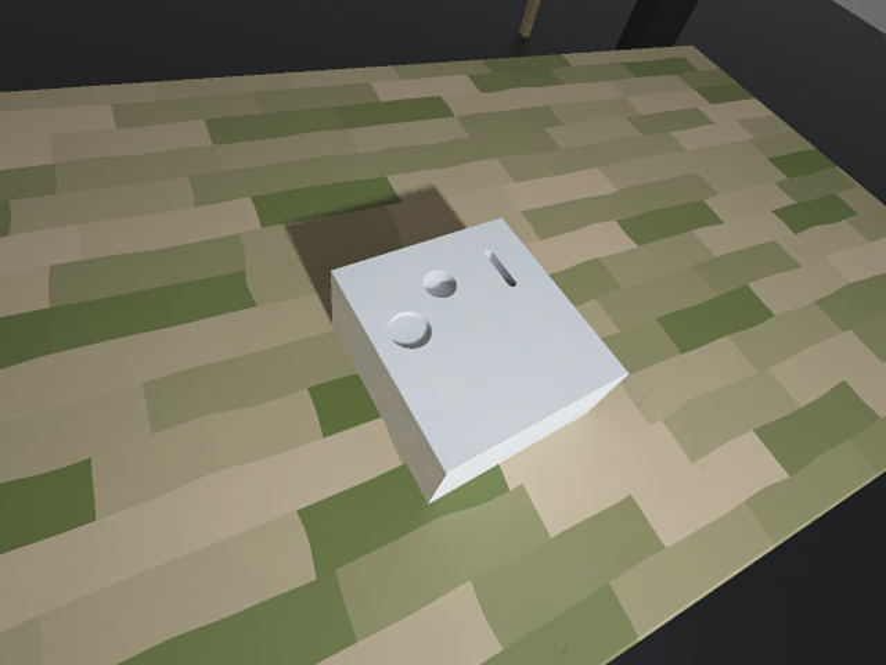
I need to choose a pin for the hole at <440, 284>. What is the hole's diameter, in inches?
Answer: 0.8
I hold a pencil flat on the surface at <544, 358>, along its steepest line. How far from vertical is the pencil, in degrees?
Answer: 90
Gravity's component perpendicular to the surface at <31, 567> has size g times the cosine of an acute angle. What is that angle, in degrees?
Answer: 0
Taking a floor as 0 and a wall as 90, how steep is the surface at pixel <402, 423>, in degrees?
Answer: 90
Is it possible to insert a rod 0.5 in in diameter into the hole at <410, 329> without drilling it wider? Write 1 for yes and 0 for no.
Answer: 1
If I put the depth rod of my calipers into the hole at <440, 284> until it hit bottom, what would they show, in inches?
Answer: 0.4
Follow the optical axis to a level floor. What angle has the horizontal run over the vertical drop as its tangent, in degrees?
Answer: 34
